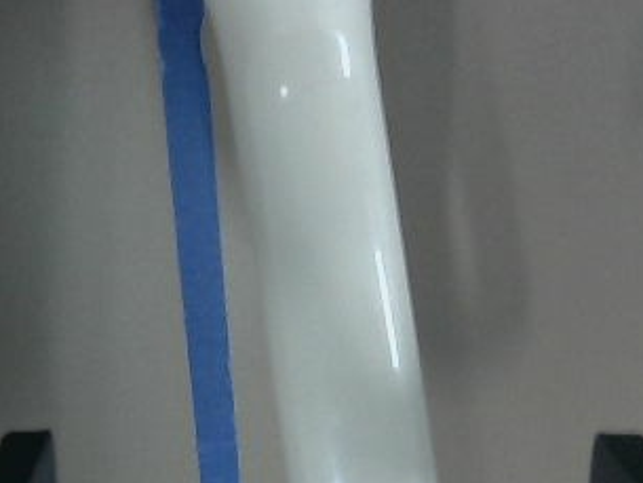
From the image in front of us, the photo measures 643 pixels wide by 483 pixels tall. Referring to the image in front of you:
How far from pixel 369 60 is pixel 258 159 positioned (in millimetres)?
22

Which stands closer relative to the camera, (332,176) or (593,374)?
(332,176)

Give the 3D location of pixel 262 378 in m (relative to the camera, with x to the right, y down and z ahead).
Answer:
(-0.014, 0.033, 0.240)

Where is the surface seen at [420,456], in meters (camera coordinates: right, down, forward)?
(0.016, 0.034, 0.160)

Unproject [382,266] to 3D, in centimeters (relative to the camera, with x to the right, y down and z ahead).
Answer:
(0.9, 0.4, 15.2)

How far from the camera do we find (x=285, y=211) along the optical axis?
14.8cm

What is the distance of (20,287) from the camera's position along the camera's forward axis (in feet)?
0.727

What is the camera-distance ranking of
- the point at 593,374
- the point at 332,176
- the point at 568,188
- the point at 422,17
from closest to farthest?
the point at 332,176, the point at 422,17, the point at 568,188, the point at 593,374

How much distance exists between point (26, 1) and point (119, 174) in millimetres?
41

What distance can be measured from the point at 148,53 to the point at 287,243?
7.3cm

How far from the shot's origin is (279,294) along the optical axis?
15.2cm

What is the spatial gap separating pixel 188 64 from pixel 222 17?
62 mm

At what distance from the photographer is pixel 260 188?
149 millimetres

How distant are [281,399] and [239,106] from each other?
0.047 metres

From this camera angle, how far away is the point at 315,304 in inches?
5.91

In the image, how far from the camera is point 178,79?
20.6 centimetres

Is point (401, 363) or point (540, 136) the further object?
point (540, 136)

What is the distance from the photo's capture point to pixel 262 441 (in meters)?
0.247

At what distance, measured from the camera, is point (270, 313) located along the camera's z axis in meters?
0.155

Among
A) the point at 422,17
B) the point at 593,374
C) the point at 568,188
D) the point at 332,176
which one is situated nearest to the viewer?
the point at 332,176

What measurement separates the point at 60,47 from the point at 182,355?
0.257ft

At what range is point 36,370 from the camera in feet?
0.759

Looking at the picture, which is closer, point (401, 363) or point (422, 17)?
point (401, 363)
